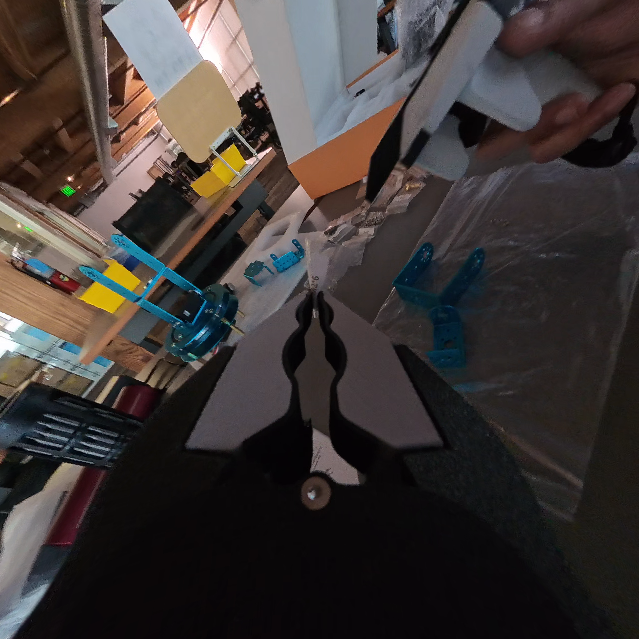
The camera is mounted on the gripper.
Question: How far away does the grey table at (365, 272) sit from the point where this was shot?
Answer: 0.343 m

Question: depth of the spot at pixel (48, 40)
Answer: 3.788 m

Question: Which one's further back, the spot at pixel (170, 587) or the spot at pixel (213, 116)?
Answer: the spot at pixel (213, 116)

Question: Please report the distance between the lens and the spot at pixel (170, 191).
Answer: 1.768 m

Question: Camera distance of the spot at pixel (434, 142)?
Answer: 0.172 m

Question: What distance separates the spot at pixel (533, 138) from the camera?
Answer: 0.171 m

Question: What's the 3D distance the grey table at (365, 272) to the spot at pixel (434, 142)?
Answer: 0.180 m

